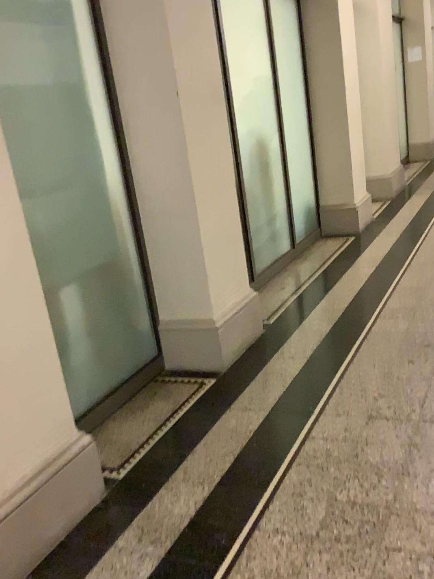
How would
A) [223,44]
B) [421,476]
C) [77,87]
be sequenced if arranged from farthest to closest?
[223,44]
[77,87]
[421,476]

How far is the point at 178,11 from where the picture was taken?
3132mm

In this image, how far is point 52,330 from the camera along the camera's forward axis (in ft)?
9.17

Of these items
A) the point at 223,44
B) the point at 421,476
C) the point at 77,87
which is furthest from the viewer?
the point at 223,44

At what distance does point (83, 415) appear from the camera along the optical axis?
295 cm

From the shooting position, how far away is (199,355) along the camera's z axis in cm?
348

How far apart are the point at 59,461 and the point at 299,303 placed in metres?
2.45

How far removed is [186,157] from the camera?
319cm

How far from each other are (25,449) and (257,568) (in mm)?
839

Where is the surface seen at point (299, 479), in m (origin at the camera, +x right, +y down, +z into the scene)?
(0.30, 0.69, 2.33)

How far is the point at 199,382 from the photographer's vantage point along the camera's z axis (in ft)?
11.1

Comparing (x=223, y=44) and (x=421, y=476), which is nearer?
(x=421, y=476)

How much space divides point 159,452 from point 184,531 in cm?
58

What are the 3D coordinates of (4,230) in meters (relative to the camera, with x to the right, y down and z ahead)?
(-0.67, -0.19, 2.05)

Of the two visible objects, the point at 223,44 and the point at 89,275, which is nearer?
the point at 89,275

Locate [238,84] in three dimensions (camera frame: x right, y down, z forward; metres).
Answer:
(0.16, -1.48, 4.73)

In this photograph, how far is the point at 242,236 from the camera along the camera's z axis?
13.8ft

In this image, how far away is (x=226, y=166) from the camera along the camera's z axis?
3.63m

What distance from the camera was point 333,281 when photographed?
4663mm

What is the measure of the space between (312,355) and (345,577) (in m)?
1.72

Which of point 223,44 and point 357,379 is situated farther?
point 223,44

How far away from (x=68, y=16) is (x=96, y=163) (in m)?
0.65

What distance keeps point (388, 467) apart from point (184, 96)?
1.94m
